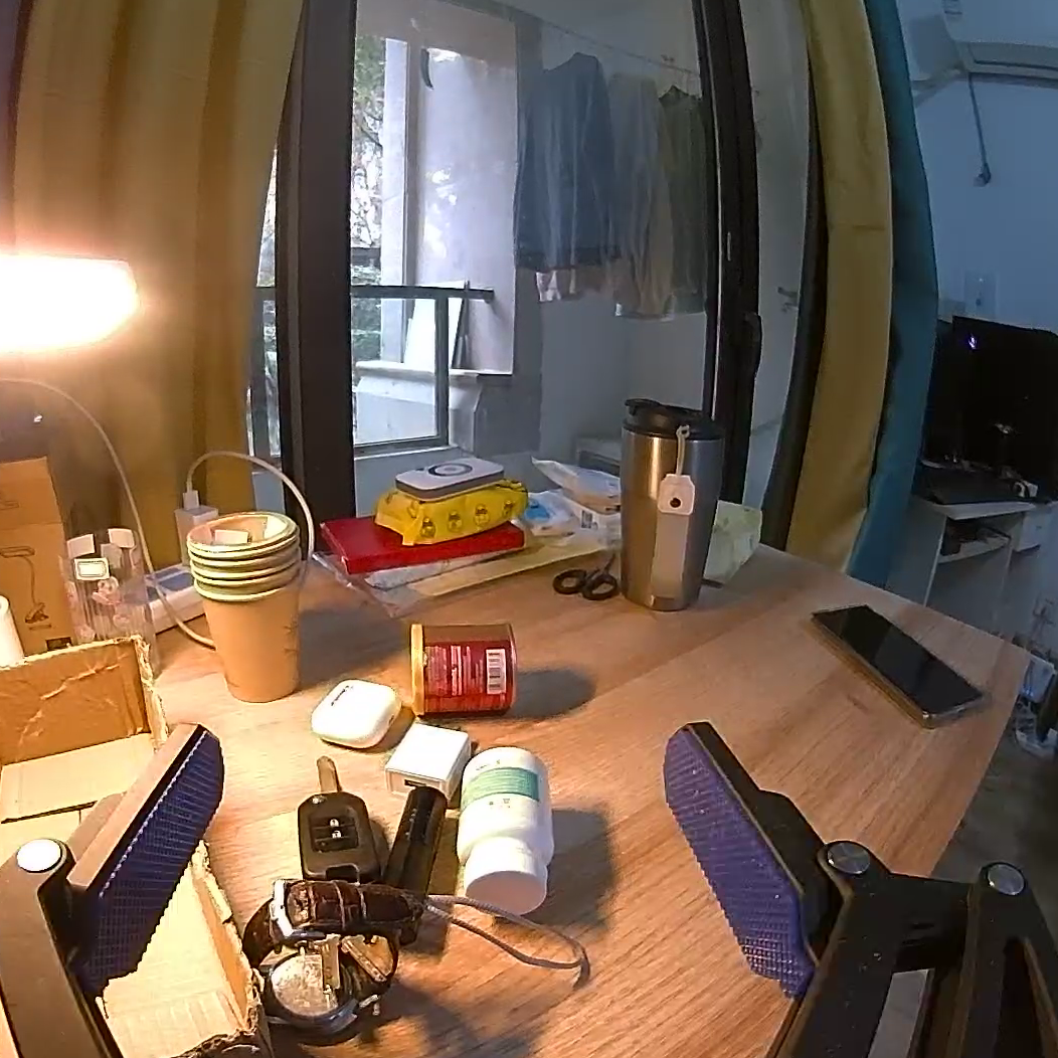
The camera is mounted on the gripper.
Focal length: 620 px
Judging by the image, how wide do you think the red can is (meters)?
around 0.060 m
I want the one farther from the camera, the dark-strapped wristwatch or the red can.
the red can
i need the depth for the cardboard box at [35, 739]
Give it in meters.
around 0.301 m
